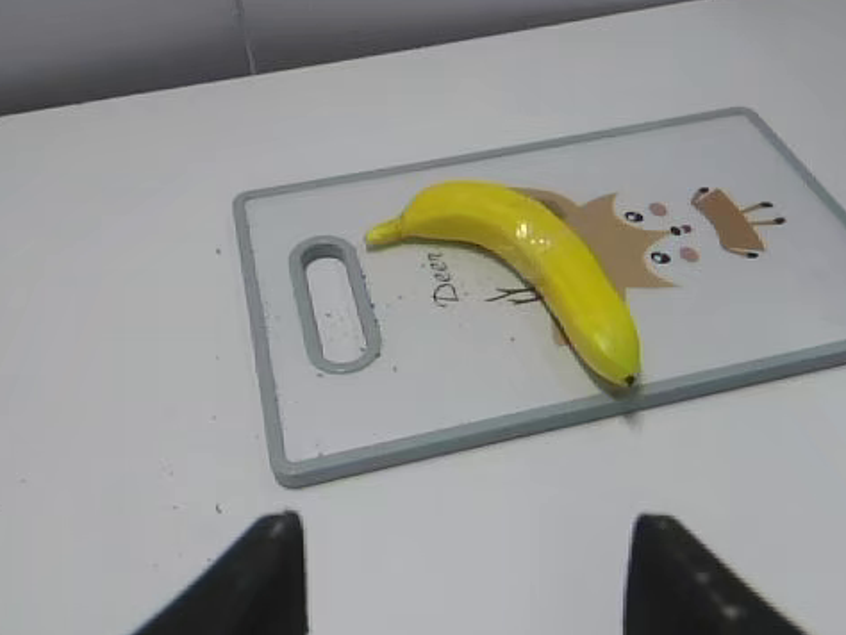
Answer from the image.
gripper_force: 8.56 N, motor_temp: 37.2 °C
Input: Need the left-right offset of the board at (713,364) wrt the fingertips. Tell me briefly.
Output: 13.2cm right, roughly.
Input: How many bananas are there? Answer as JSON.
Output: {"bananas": 1}
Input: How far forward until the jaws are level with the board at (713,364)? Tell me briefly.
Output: 31.4cm forward.
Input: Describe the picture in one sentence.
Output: A yellow banana lies on a grey-edged cutting board with a cartoon deer print, on a white surface, with two dark gripper fingers at the bottom edge.
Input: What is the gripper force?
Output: 8.56 N
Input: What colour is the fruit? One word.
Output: Yellow
